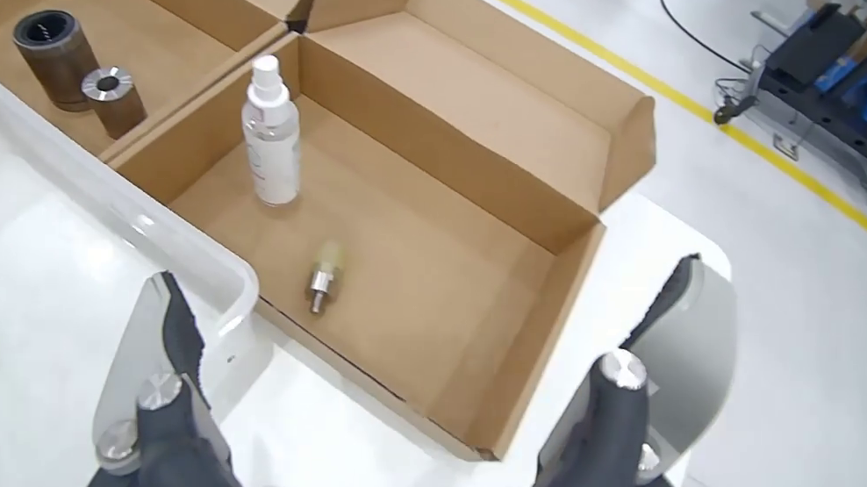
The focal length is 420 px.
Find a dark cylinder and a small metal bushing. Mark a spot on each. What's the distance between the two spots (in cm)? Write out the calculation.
Dark cylinder: pixel (52, 61), depth ≈ 32.3 cm
Small metal bushing: pixel (111, 103), depth ≈ 32.9 cm
Difference in the image plane ≈ 6.0 cm
Depth difference = 32.9 - 32.3 = 0.6 cm
Distance = sqrt(difference in the image plane^2 + depth difference^2) = sqrt(6.0^2 + 0.6^2) = 6.0 cm
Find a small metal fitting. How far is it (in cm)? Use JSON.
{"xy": [322, 275], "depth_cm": 32.6}
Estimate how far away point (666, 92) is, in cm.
160.5
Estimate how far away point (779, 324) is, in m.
1.19
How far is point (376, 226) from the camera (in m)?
0.38
